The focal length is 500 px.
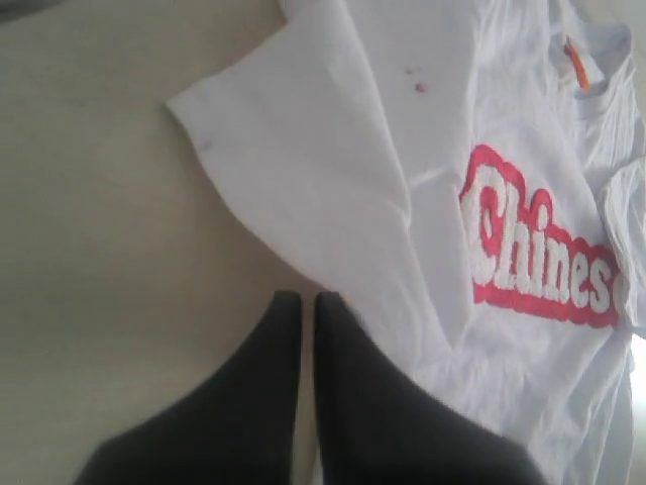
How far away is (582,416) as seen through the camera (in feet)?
1.329

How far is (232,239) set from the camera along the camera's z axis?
0.167 meters

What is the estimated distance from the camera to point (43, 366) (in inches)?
5.02

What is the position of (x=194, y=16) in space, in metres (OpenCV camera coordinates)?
(-0.040, -0.064, 0.157)

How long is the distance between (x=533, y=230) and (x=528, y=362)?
87 mm

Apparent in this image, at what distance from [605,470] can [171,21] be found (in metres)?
0.503

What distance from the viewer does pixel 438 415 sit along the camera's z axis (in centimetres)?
7.1

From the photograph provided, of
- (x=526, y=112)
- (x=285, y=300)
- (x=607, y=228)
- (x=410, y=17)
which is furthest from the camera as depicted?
(x=607, y=228)

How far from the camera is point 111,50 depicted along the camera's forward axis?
0.139 meters

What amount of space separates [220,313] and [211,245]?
0.023 m

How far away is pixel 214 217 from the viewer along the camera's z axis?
16.2 cm

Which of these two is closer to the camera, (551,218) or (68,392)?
(68,392)

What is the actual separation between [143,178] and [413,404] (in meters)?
0.105

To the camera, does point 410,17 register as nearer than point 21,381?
No

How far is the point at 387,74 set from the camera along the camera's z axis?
0.221 meters

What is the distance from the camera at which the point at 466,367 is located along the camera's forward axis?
27.6 cm

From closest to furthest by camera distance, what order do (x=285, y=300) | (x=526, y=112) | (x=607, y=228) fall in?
(x=285, y=300), (x=526, y=112), (x=607, y=228)

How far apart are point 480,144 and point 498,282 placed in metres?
0.083

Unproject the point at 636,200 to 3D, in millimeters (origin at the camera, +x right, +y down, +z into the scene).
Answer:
(314, -20, 500)

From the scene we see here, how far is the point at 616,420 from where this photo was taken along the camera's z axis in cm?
46.1

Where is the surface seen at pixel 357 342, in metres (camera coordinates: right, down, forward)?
(0.007, 0.023, 0.095)

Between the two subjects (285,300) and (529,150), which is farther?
(529,150)

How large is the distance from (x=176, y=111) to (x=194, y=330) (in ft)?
0.224
